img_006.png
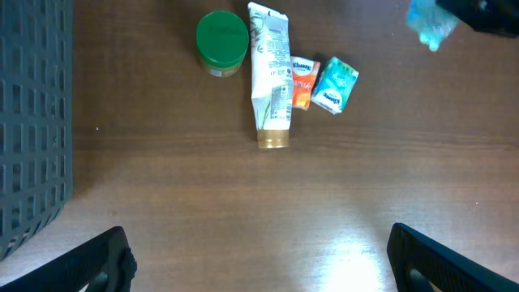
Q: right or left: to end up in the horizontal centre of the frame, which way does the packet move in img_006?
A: Left
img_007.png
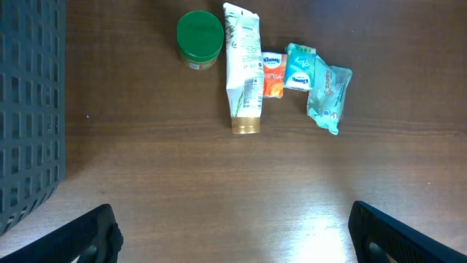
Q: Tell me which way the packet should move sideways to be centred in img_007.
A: Left
